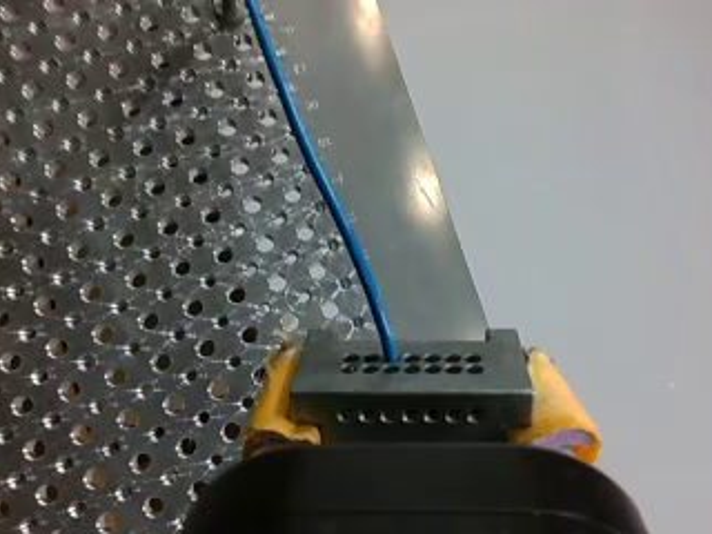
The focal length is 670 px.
Report the depth value at pixel 10,401. (Unit: cm)
30.1
Report the depth value at pixel 81,475. (Unit: cm)
29.8
Report the depth value at pixel 58,432. (Unit: cm)
30.0
Report the depth value at pixel 254,337. (Unit: cm)
31.9
Report the depth value at pixel 74,501. (Unit: cm)
29.6
Report the depth value at pixel 492,312. (Unit: cm)
34.4
